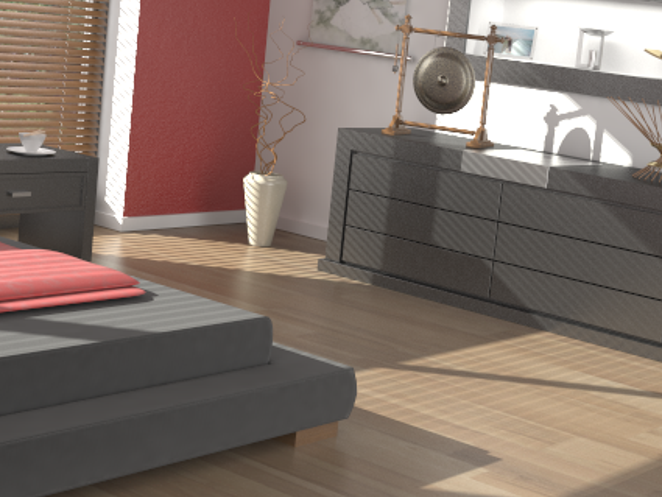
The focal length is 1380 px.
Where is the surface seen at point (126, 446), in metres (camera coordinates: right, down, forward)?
(-0.44, 0.43, 3.08)

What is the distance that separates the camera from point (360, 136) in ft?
18.6

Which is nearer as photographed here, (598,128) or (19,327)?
(19,327)

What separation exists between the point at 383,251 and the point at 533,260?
73cm

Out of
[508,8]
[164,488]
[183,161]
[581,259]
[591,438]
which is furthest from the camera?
[183,161]

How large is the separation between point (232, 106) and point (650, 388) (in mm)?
2942

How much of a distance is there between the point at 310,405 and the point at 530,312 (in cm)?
185

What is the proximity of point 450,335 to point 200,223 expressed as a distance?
208 centimetres

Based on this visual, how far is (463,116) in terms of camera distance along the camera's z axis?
6.00m

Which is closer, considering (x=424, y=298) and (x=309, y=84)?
(x=424, y=298)

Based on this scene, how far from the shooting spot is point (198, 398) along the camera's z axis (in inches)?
128

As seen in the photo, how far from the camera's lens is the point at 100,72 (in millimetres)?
6268

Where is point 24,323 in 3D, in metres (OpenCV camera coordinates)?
(-0.70, 0.17, 3.29)

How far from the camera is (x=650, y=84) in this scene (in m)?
5.35

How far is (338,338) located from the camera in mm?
4705

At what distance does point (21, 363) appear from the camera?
3.03m

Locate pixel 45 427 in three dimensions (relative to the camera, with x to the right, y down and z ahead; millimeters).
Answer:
(-584, 369, 2949)

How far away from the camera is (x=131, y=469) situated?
3113 millimetres

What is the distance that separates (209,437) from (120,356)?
0.91 ft

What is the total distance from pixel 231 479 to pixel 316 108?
138 inches

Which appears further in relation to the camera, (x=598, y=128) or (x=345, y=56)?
(x=345, y=56)

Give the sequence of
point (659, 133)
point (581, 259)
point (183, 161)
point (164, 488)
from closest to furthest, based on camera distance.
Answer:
point (164, 488) → point (581, 259) → point (659, 133) → point (183, 161)

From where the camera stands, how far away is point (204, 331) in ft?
11.2
